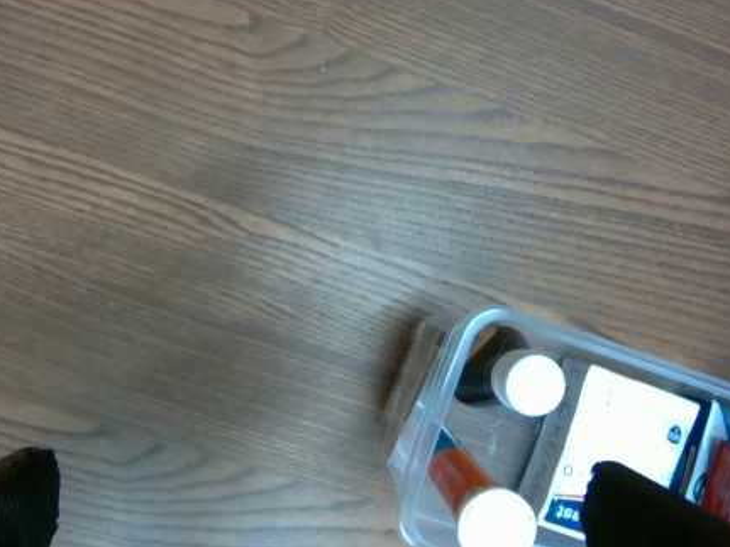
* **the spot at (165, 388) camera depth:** 13.6 inches.
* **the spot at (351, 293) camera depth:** 14.4 inches.
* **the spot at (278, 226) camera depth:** 14.1 inches.
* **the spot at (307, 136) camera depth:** 14.2 inches.
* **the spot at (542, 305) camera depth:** 15.4 inches.
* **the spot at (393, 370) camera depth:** 14.7 inches.
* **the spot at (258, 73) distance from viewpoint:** 13.9 inches.
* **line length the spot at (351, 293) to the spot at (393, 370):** 2.3 inches.
